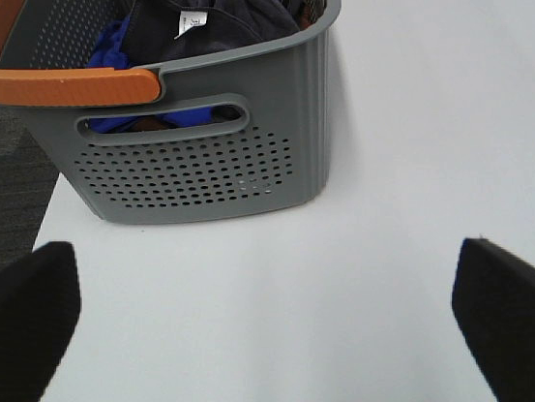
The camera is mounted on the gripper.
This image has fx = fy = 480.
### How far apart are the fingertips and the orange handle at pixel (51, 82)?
0.228m

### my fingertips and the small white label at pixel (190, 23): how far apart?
0.367m

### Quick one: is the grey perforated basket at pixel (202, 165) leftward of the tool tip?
yes

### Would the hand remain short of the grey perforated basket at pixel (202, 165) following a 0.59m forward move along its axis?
no

